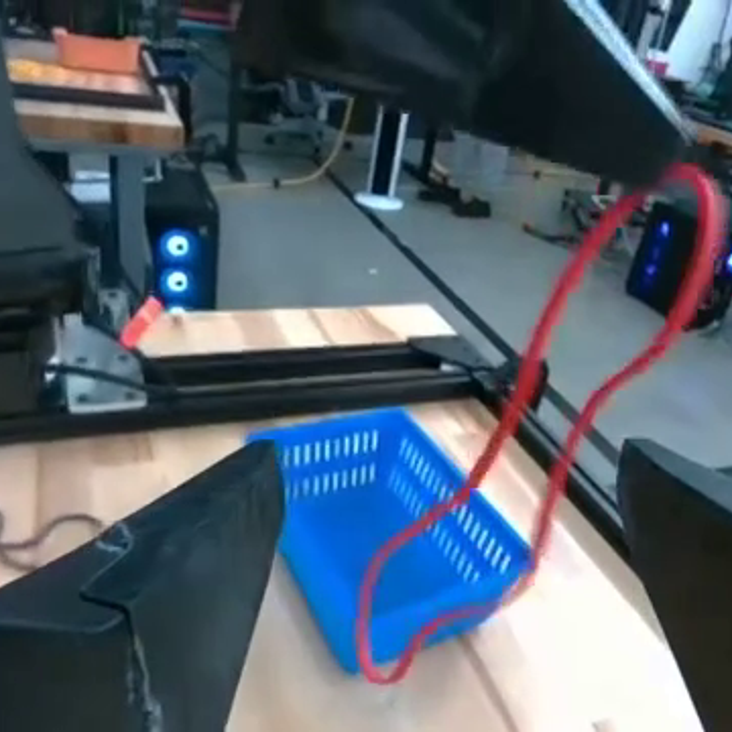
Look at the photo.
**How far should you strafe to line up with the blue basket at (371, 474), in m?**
0.032 m to the left, more or less.

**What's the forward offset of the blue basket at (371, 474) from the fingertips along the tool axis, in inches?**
Around 12.1 in to go.

